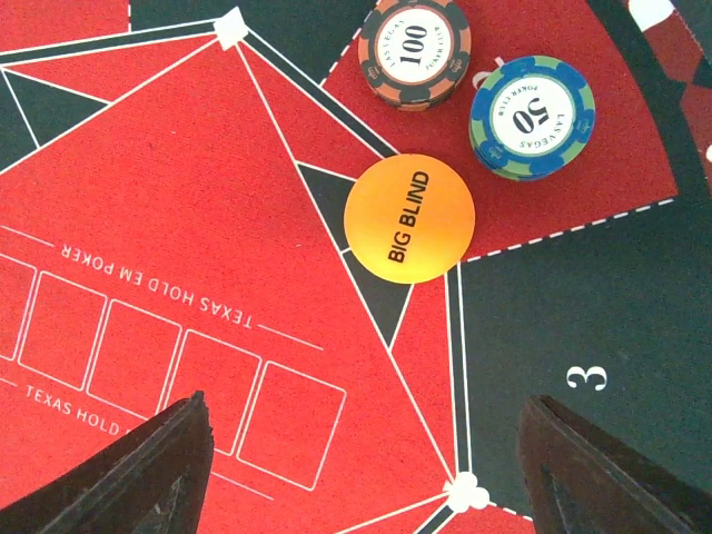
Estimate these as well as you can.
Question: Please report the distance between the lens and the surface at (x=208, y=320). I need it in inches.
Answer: Approx. 7 inches

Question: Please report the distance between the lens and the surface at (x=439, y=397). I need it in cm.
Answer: Approx. 17 centimetres

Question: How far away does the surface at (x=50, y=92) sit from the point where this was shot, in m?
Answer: Approx. 0.19 metres

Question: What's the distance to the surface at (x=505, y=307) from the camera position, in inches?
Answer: Approx. 6 inches

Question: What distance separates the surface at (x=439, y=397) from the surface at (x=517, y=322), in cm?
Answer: Approx. 4 centimetres

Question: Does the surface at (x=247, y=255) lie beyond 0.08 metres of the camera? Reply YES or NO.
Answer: YES

